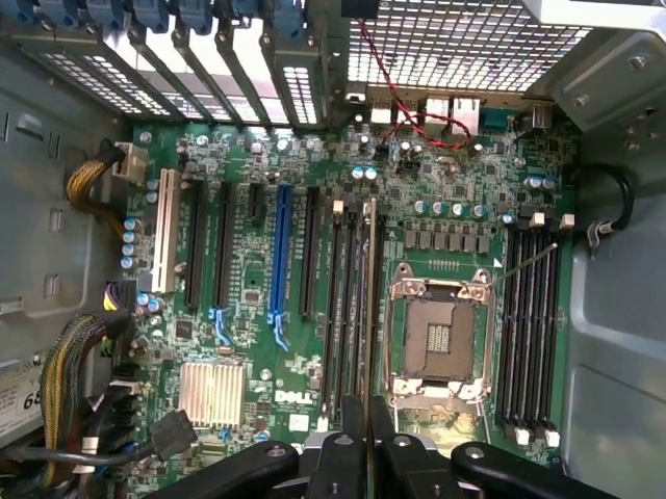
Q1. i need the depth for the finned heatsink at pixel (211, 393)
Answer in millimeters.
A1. 288 millimeters

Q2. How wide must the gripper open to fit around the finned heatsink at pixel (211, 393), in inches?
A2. 1.8 inches

